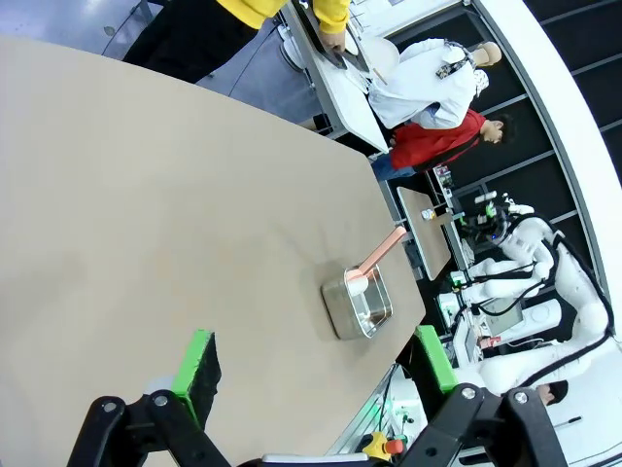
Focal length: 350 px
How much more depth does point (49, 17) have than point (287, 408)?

61.8cm

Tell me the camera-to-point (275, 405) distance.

40.9cm

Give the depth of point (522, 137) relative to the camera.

342.8cm

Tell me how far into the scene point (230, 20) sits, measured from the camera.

86.3cm

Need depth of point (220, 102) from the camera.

54.3cm

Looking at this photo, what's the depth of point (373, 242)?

92.9cm

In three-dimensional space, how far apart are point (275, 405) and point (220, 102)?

46.6cm

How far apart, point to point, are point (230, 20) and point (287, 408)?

97.2cm

